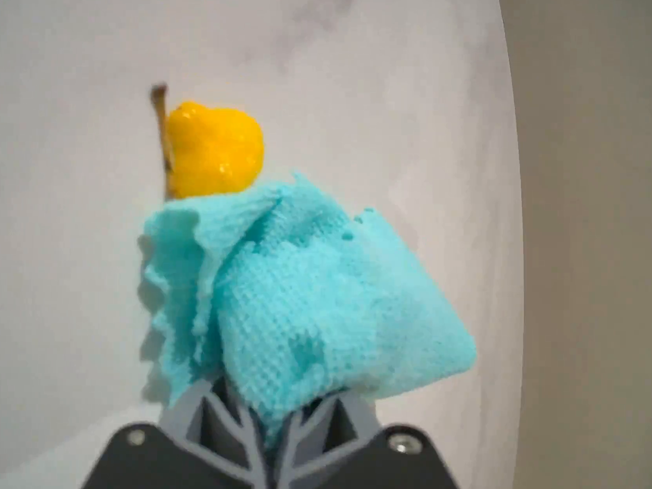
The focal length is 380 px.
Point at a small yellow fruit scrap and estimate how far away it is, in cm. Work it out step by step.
Pixel: (214, 148)
Edges: (162, 145), (259, 128)
Size in pixels = sqrt((259 - 162)^2 + (145 - 128)^2) = 98 px
True size: about 2.7 cm
Depth = focal length * true size / size in pixels = 380 * 2.7 / 98 = 10.5 cm
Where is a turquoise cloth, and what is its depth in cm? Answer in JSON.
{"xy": [301, 299], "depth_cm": 9.2}
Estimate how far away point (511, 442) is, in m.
0.576
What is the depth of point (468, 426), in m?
0.341
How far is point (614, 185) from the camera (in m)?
0.596
